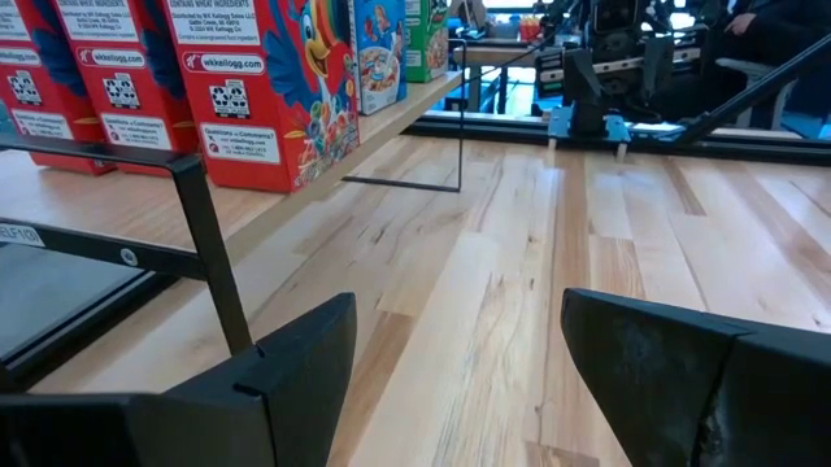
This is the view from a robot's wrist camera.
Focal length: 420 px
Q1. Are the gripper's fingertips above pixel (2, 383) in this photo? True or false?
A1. true

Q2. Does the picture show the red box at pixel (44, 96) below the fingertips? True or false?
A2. false

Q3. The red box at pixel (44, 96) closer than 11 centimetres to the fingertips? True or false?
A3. false

